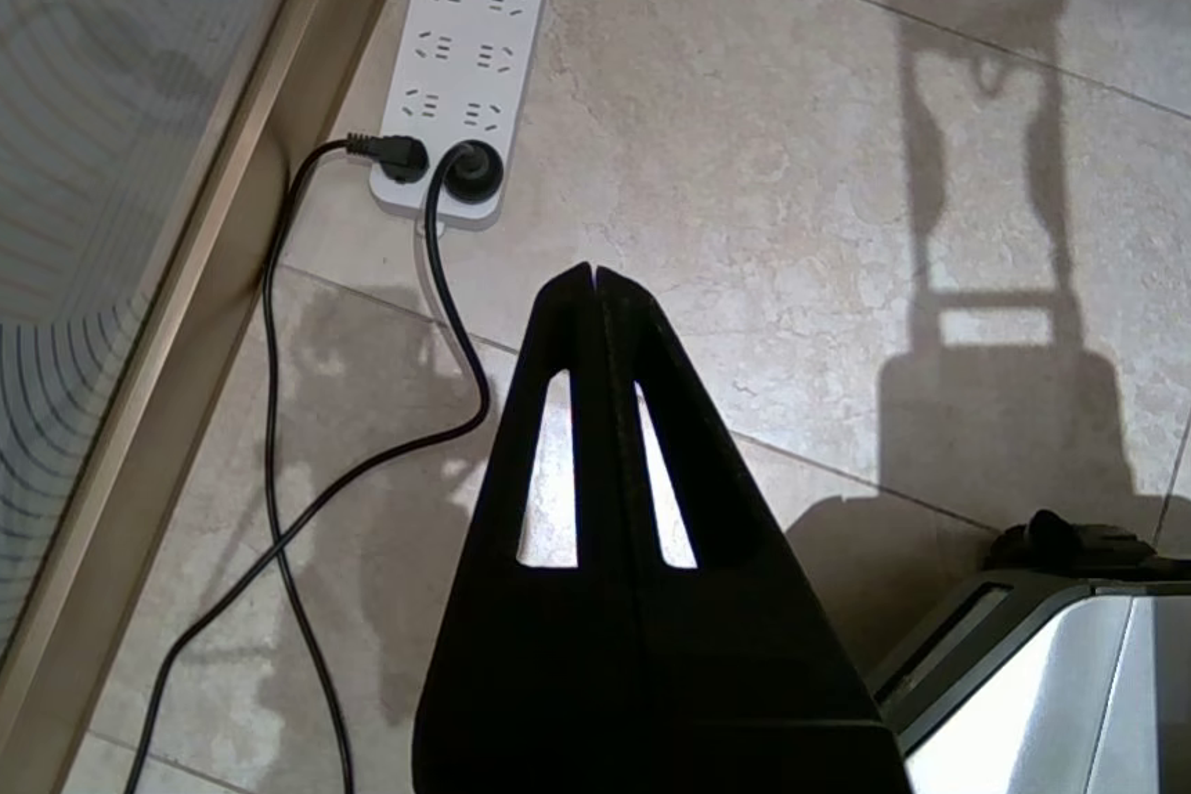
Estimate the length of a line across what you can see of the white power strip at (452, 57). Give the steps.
True size ≈ 8.7 cm
Endpoints: (400, 46), (525, 74)
Apparent size = sqrt((525 - 400)^2 + (74 - 46)^2) = 128 px
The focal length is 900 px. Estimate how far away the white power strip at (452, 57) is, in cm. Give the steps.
Distance = focal length * true size / apparent size = 900 * 8.7 / 128 = 61.2 cm
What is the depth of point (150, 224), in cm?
46.1
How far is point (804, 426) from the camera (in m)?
0.610
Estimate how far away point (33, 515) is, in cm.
44.9
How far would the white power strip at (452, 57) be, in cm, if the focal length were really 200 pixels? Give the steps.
Distance = focal length * true size / apparent size = 200 * 8.7 / 128 = 13.6 cm
